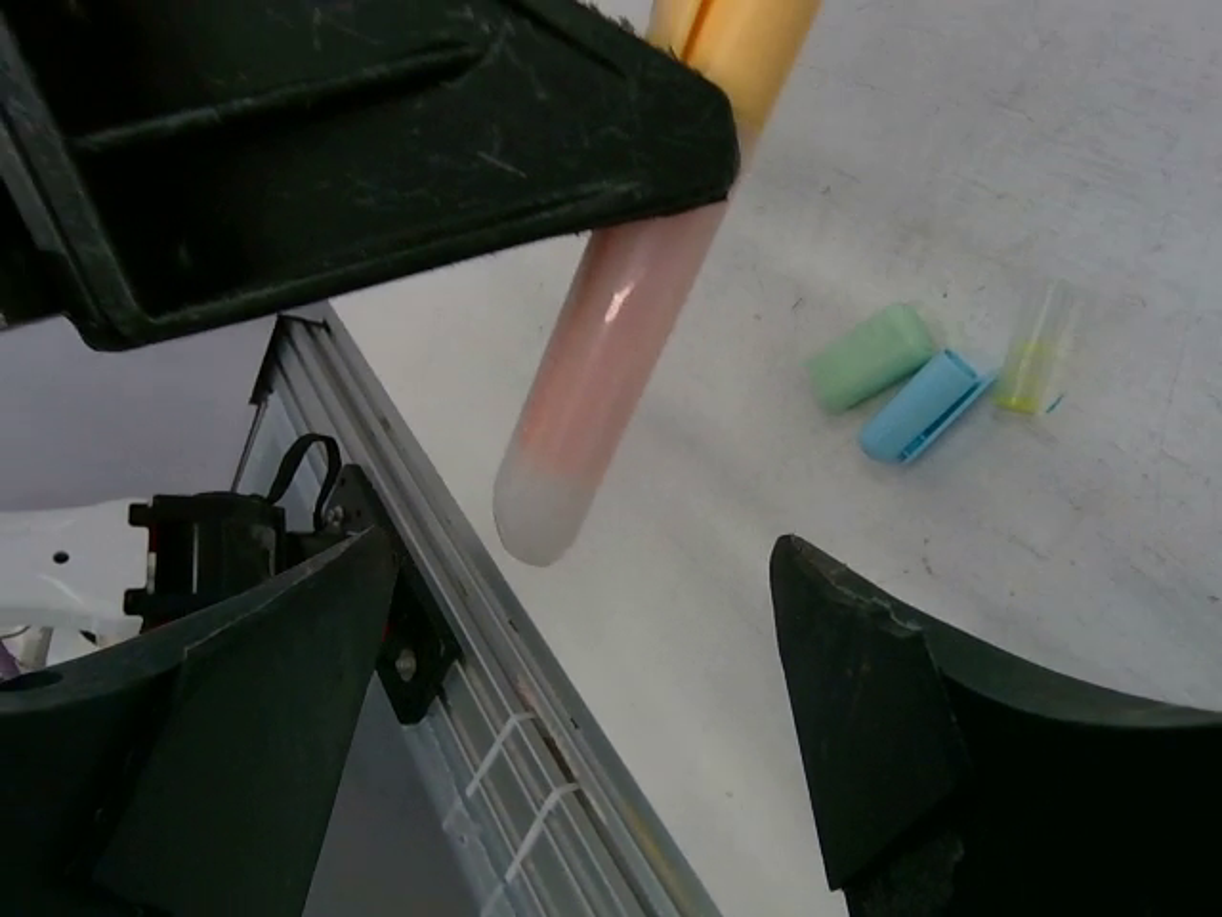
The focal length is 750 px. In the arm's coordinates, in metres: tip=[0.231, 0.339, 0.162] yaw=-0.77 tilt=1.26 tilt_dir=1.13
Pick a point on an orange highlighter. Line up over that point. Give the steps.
Orange highlighter: at (638, 268)
Spot straight below the gripper: (910, 592)
Gap right in the image ≈ 0.044 m (measured parallel to the ground, though from here the point appears left of the landing spot)
Gap up in the image ≈ 0.035 m
Image right, in the arm's axes = (cos(yaw), sin(yaw)) = (cos(-0.77), sin(-0.77)) = (0.718, -0.696)
Image up, in the arm's axes = (-sin(yaw), cos(yaw)) = (0.696, 0.718)
Move = gap right × image right + gap up × image up = 0.044 × (0.718, -0.696) + 0.035 × (0.696, 0.718) = (0.056, -0.005) m
Target = tip + move = (0.231, 0.339) + (0.056, -0.005) = (0.287, 0.334) m
Length of the move = √(0.056² + (-0.005)²) = 0.056 m
Lined up to begin with (within 0.02 m)? 0.056 ≥ 0.02, so no
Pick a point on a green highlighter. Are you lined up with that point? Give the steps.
Green highlighter: at (888, 344)
Spot straight below the gripper: (910, 592)
Gap right in the image ≈ 0.010 m (measured parallel to the ground, though from here the point appears left of the landing spot)
Gap up in the image ≈ 0.079 m
Image right, in the arm's axes = (cos(yaw), sin(yaw)) = (cos(-0.77), sin(-0.77)) = (0.718, -0.696)
Image up, in the arm's axes = (-sin(yaw), cos(yaw)) = (0.696, 0.718)
Move = gap right × image right + gap up × image up = 0.010 × (0.718, -0.696) + 0.079 × (0.696, 0.718) = (0.062, 0.050) m
Target = tip + move = (0.231, 0.339) + (0.062, 0.050) = (0.293, 0.389) m
Length of the move = √(0.062² + 0.050²) = 0.080 m
Lined up (within 0.02 m)? 0.080 ≥ 0.02, so no
